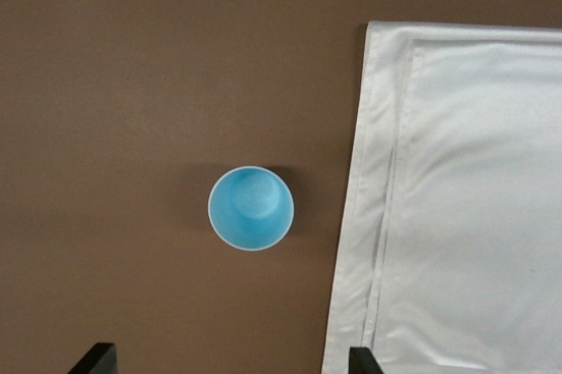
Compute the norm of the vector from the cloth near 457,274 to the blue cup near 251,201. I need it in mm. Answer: 241 mm
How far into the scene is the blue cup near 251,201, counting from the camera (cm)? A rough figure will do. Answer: 43 cm
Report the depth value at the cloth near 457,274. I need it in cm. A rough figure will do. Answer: 43 cm
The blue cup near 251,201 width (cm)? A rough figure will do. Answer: 8 cm
